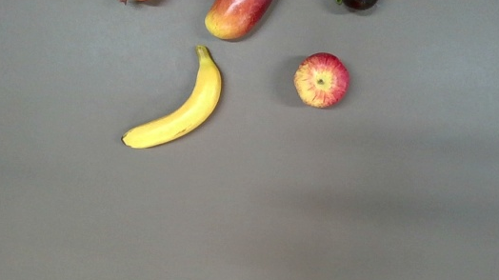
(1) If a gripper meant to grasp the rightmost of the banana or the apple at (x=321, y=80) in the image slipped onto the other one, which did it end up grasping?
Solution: The banana
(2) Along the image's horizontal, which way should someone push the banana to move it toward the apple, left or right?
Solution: Right
